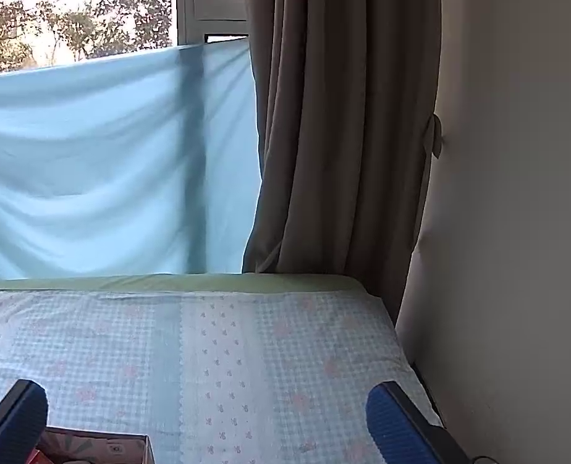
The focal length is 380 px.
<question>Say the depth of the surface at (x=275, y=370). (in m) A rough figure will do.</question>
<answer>0.76 meters.</answer>
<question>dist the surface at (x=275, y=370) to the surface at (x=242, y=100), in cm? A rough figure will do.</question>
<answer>74 centimeters.</answer>
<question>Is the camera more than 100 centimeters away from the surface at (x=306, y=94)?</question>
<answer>No.</answer>
